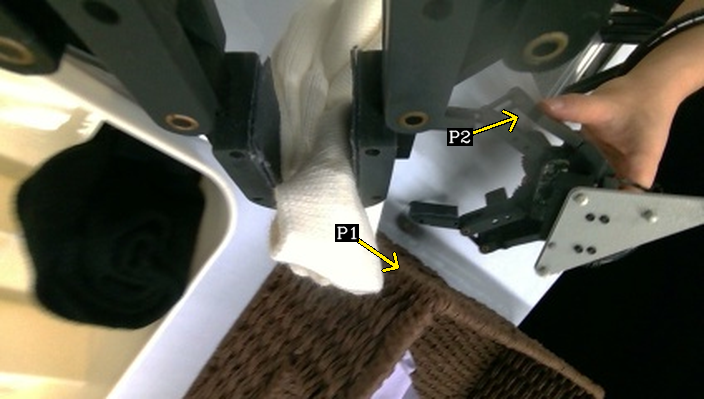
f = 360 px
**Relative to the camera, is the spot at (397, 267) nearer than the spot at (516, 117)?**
yes

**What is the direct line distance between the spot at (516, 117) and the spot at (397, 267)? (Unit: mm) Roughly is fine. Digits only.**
135

